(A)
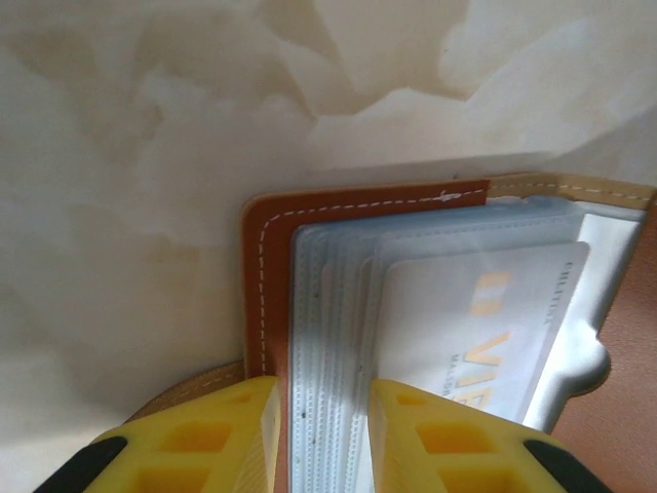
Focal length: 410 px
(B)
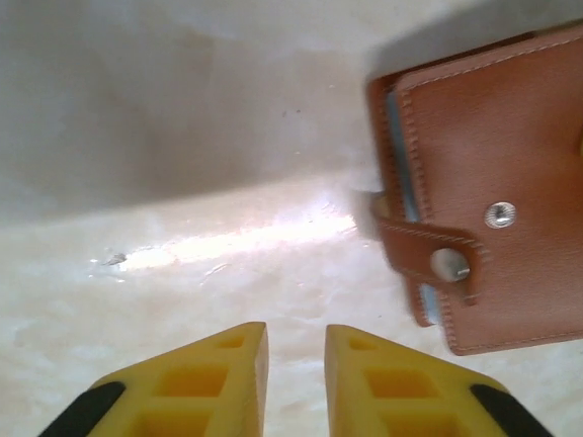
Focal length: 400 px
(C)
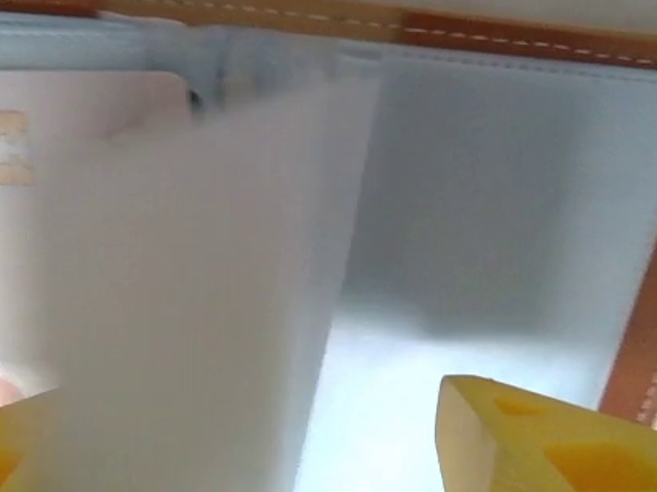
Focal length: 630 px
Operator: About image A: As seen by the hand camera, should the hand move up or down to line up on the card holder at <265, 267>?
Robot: Up, in its own frame.
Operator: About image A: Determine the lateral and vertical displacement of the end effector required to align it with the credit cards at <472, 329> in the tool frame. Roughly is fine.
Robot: I'd say 3 centimeters right and 1 centimeter up.
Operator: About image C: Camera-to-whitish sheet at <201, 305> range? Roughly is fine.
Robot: About 11 centimeters.
